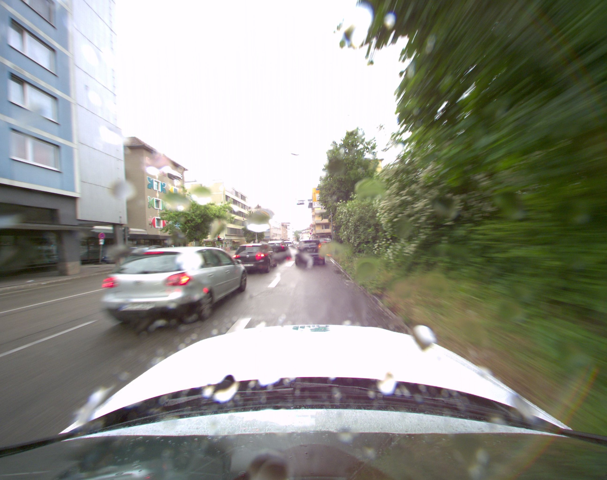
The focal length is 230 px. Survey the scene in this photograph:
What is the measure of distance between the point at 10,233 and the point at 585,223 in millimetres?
23423

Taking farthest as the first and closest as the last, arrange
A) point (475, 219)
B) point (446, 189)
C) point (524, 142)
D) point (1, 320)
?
1. point (1, 320)
2. point (446, 189)
3. point (475, 219)
4. point (524, 142)

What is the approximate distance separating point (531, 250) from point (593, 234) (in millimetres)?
411

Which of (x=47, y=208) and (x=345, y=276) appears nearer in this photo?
(x=345, y=276)

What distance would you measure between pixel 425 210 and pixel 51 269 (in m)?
23.9

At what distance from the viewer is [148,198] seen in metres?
32.1

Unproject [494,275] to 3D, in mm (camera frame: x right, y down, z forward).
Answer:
(2753, 535, 3345)

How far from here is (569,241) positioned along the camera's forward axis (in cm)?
217

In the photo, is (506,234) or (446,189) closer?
(506,234)

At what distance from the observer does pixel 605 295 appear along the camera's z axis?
1721mm

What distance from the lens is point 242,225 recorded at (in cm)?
7661

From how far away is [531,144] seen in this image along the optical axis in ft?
5.82

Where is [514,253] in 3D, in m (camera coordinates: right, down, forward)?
(2.13, 0.15, 2.34)

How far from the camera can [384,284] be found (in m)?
5.96

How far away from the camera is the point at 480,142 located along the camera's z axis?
2036 mm

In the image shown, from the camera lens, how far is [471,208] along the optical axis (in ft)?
13.4

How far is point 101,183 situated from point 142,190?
18.1m

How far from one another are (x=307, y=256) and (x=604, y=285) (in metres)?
11.7

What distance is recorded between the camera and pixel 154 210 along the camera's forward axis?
33.3m

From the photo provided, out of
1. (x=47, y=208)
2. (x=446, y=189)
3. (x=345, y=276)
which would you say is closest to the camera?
(x=446, y=189)

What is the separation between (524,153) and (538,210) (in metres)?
1.14

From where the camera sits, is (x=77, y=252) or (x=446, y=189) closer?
(x=446, y=189)

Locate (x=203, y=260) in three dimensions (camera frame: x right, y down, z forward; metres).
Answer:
(-1.89, 0.39, 4.14)
